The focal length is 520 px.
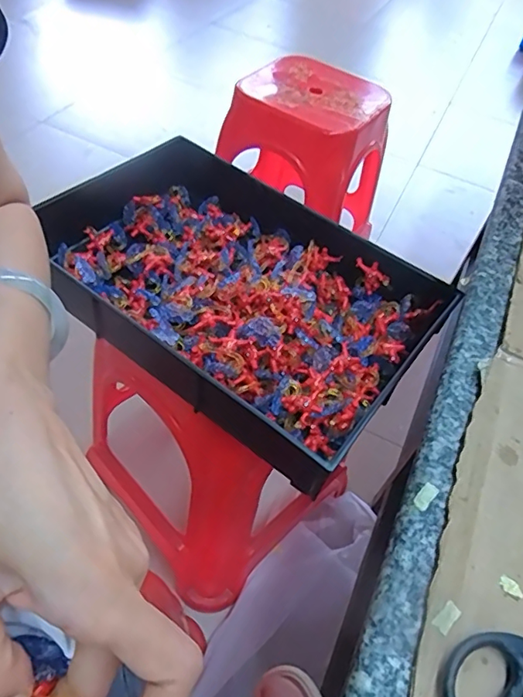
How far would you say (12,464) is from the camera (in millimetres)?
177

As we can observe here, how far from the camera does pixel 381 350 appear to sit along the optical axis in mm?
616

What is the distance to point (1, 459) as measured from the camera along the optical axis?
0.176m

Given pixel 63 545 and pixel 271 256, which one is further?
pixel 271 256

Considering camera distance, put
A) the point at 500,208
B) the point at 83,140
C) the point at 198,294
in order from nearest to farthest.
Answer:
the point at 500,208
the point at 198,294
the point at 83,140

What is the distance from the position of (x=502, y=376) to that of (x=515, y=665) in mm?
172

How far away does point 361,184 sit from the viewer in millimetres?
1496

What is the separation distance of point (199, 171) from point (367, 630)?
71.3cm

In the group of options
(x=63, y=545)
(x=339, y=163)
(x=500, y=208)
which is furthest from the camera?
(x=339, y=163)

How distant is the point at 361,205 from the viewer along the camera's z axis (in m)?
1.527

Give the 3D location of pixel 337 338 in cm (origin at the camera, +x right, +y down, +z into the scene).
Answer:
(9.2, -1.3, 63.1)

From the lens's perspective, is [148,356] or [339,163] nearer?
[148,356]

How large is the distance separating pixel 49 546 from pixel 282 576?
0.848m

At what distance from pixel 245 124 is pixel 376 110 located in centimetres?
31.3

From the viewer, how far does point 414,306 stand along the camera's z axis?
26.58 inches

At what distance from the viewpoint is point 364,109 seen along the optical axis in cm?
121.2

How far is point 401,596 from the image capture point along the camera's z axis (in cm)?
25.3

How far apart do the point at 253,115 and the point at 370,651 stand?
3.697 ft

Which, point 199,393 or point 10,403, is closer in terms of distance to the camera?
point 10,403

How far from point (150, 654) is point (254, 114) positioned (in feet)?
3.802

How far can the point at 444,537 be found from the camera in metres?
0.269

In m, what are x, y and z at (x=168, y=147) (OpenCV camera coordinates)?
(-0.147, -0.317, 0.825)

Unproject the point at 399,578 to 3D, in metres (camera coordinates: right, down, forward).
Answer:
(0.068, 0.114, 0.259)
